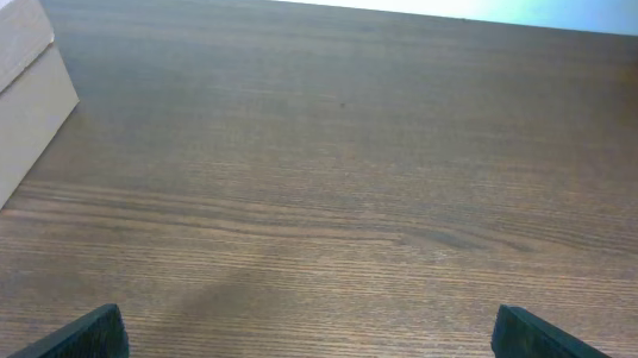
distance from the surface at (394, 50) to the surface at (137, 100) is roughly 31 cm
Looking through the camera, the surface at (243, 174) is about 31 cm away.
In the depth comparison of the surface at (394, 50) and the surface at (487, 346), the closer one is the surface at (487, 346).
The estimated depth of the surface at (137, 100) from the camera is 36 cm.
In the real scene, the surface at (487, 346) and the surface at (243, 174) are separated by 21 cm, point to point.
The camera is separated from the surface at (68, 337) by 7 cm.
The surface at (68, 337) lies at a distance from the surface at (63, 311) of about 18 cm.
